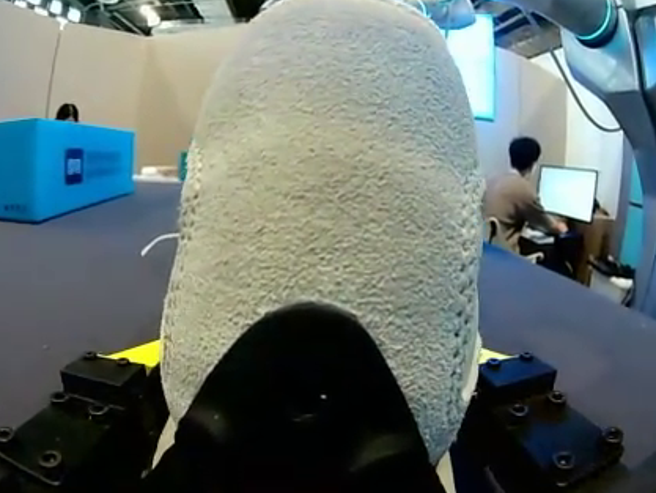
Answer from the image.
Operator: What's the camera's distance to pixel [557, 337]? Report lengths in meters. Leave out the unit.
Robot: 0.181
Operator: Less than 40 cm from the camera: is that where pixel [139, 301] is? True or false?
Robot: True.
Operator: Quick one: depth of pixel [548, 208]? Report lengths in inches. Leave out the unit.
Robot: 85.9
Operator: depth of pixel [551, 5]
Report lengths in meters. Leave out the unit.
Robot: 0.312
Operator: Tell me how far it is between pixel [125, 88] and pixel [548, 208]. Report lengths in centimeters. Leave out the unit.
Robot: 349.7
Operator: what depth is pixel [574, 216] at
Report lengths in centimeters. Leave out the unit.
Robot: 190.6
